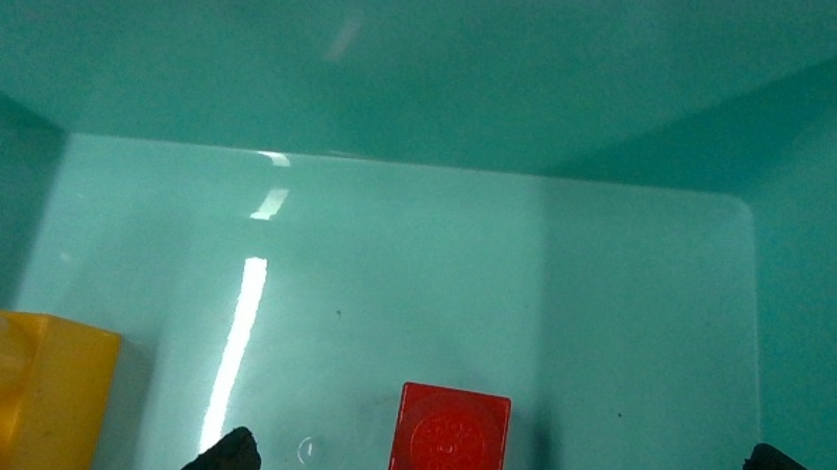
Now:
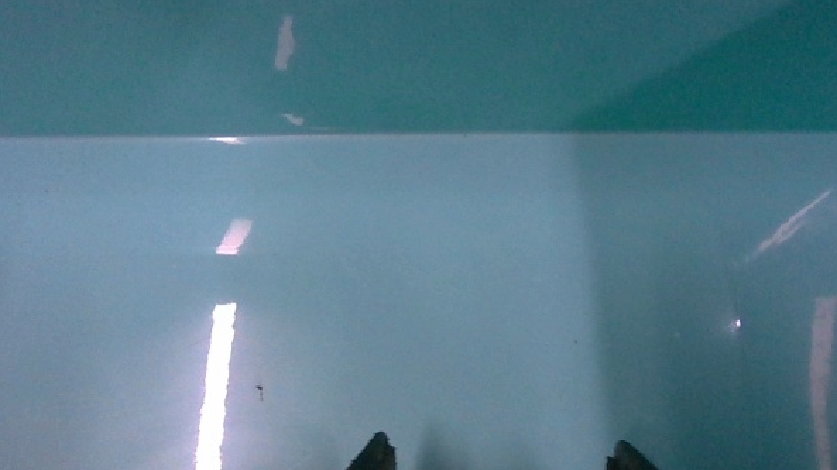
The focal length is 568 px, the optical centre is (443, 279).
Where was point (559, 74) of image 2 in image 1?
[532, 145]
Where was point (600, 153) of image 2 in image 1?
[558, 190]
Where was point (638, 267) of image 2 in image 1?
[571, 265]
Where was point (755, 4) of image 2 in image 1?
[641, 125]
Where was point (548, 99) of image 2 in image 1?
[526, 157]
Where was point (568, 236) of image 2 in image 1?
[530, 241]
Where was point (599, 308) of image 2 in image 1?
[543, 287]
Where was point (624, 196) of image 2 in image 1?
[569, 220]
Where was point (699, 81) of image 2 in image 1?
[617, 156]
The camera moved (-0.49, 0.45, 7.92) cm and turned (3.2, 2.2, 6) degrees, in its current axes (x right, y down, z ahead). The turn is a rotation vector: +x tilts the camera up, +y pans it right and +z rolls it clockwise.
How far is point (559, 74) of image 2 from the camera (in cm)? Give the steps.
In image 1: (532, 145)
Lens distortion: small
With the camera's turn undone = (532, 145) rotated by (-3.2, -2.2, -6) degrees = (496, 171)
Shift in y = 171 - 74 = 97 px
Pixels from centre = 171 - 279 = -108 px
Depth = (focal length * move down - pixels from centre * move ahead) / shift = (568 * 0.45 - (-108) * 7.92) / 97 = (255.6 - (-855.36)) / 97 = 1110.96 / 97 = 11.5 cm
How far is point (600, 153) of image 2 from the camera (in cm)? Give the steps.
In image 1: (558, 190)
Lens distortion: small
With the camera's turn undone = (558, 190) rotated by (-3.2, -2.2, -6) degrees = (527, 212)
Shift in x = 527 - 600 = -73 px
Pixels from centre = 527 - 443 = 84 px
Depth = (focal length * move right - pixels from centre * move ahead) / shift = (568 * (-0.49) - 84 * 7.92) / (-73) = (-278.32 - 665.28) / (-73) = -943.6 / (-73) = 12.9 cm
